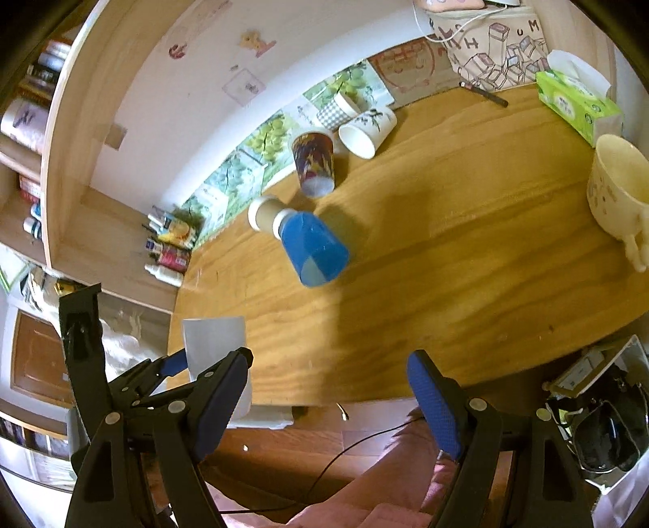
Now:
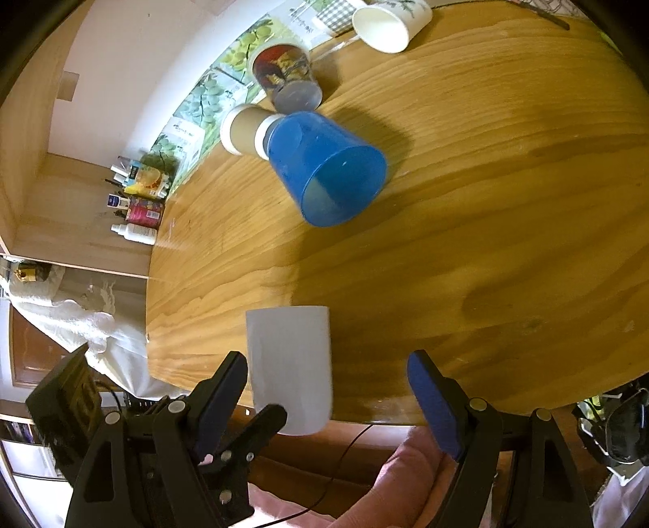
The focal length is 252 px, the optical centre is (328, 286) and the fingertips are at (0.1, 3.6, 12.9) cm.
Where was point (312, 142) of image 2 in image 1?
[308, 233]
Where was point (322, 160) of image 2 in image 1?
[314, 249]
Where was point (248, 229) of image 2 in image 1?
[265, 284]
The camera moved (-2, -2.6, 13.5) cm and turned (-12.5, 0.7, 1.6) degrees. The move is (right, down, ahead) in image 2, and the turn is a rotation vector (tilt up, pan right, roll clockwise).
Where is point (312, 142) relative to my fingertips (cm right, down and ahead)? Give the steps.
Match in image 1: (308, 233)
Lens distortion: too large to triangulate
Depth ≈ 15.2 cm
Right of the camera ≈ -1.1 cm
Down from the camera ≈ -9.9 cm
Offset = (right, down, depth) - fingertips = (-1.1, -9.9, 15.2) - (0.1, 3.6, 12.9) = (-1.2, -13.5, 2.3) cm
If I closed now, would that point be between the fingertips? no
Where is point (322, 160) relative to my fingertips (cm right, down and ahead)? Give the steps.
Match in image 1: (314, 249)
Lens distortion: too large to triangulate
Depth ≈ 14.1 cm
Right of the camera ≈ -0.4 cm
Down from the camera ≈ -7.8 cm
Offset = (right, down, depth) - fingertips = (-0.4, -7.8, 14.1) - (0.1, 3.6, 12.9) = (-0.5, -11.4, 1.2) cm
If I closed now, would that point be between the fingertips? no
